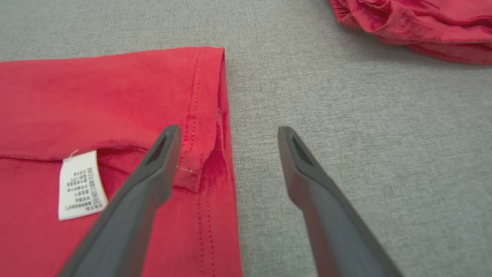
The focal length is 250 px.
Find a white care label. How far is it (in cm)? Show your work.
Pixel: (81, 192)
Endpoints: (71, 157), (84, 215)
Size in the image = √((84 − 71)² + (215 − 157)²) = 59 px
Real size ≈ 3.1 cm
Depth = focal length × real size / size in the image = 250 × 3.1 / 59 = 13.1 cm
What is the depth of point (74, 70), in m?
0.170
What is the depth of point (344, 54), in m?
0.185
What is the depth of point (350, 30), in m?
0.200
